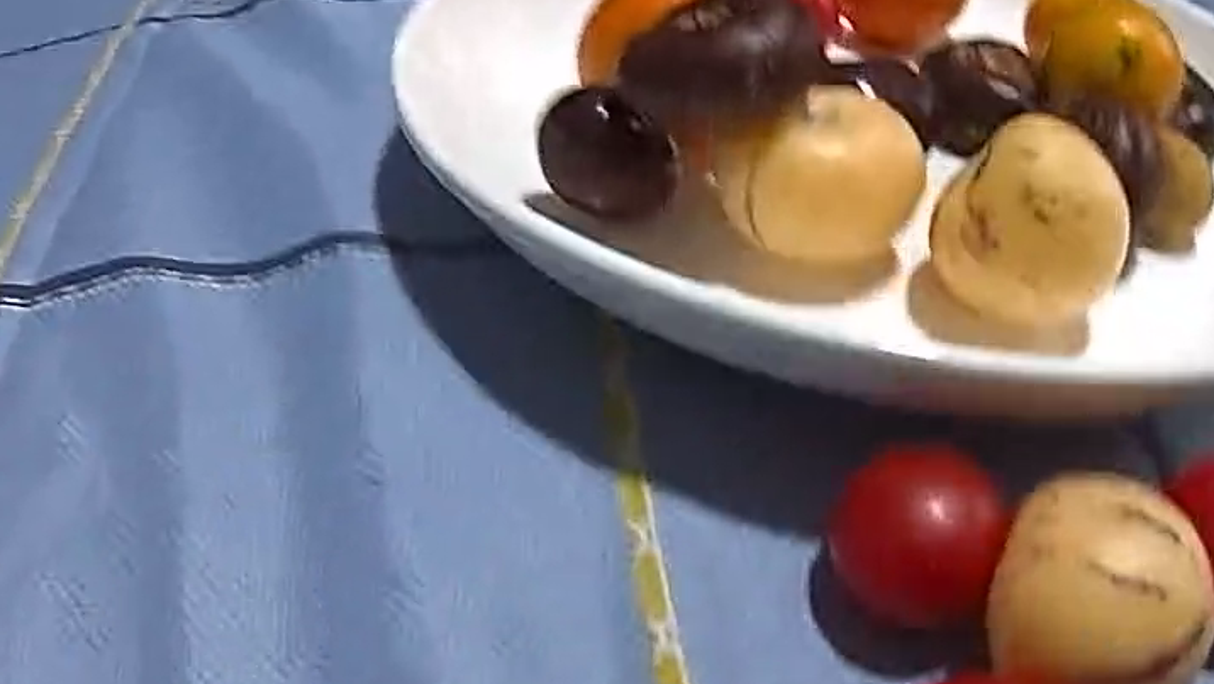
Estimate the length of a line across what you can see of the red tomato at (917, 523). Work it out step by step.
Real size ≈ 3.0 cm
Endpoints: (887, 621), (943, 445)
Size in pixels = sqrt((943 - 887)^2 + (621 - 445)^2) = 185 px
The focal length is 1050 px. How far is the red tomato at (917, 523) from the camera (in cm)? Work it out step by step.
Distance from the camera = focal length * real size / size in pixels = 1050 * 3.0 / 185 = 17.0 cm
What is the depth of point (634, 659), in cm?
16.4
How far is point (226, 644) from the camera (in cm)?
16.0
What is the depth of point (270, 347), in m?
0.21
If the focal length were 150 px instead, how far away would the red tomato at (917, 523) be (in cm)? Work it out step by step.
Distance from the camera = focal length * real size / size in pixels = 150 * 3.0 / 185 = 2.4 cm
